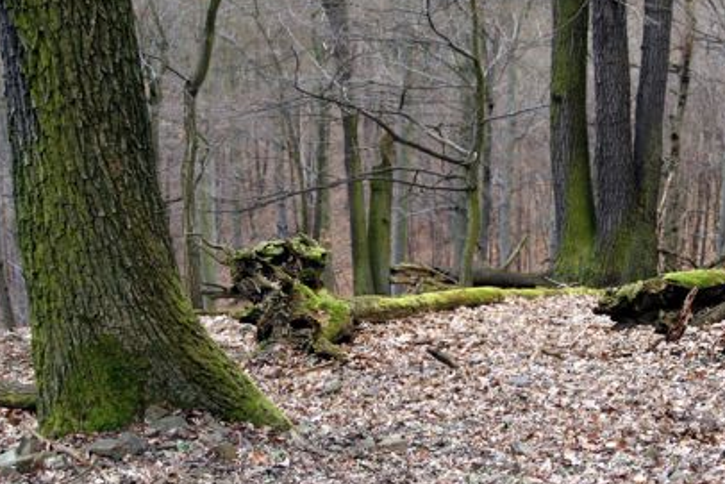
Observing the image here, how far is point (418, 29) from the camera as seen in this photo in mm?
12402

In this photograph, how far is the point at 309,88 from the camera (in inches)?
514

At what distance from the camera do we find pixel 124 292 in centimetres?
458

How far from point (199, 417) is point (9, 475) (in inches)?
39.0

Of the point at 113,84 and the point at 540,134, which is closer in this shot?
the point at 113,84

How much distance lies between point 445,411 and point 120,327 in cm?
247

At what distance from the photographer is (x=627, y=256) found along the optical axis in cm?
1011

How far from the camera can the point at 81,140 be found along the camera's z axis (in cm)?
438

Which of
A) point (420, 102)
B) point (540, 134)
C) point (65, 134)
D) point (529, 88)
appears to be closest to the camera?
point (65, 134)

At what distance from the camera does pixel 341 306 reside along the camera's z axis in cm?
796

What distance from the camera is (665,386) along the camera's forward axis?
5979mm

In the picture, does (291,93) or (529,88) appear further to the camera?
(529,88)

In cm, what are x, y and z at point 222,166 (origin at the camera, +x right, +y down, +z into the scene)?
(-430, -232, 2701)

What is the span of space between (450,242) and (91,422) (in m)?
25.4

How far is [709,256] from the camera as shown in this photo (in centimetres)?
2469

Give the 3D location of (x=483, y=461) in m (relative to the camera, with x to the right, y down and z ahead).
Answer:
(0.70, 1.27, 4.97)

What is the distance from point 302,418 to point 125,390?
1483mm

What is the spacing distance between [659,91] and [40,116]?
25.6 ft

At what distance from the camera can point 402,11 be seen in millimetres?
11242

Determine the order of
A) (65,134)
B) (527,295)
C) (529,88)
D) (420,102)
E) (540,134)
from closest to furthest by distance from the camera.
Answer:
(65,134)
(527,295)
(420,102)
(529,88)
(540,134)

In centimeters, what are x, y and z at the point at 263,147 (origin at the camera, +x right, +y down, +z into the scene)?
(-351, -338, 3103)

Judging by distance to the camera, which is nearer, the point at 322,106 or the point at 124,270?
the point at 124,270

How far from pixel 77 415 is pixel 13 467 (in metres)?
0.45
